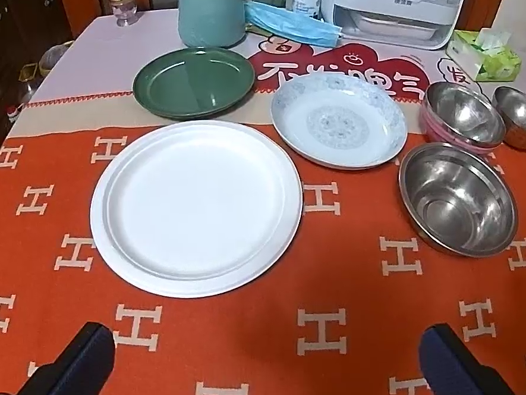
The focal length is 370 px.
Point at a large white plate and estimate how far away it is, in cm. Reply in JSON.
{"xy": [197, 208], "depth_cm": 39.2}
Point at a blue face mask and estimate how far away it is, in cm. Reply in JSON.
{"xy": [292, 24], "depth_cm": 56.7}
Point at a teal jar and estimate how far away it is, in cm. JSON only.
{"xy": [210, 6], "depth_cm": 49.6}
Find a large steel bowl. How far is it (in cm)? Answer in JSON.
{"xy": [457, 199], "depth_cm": 40.6}
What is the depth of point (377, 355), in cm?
31.4
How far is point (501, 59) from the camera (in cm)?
53.5
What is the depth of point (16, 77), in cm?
129.3
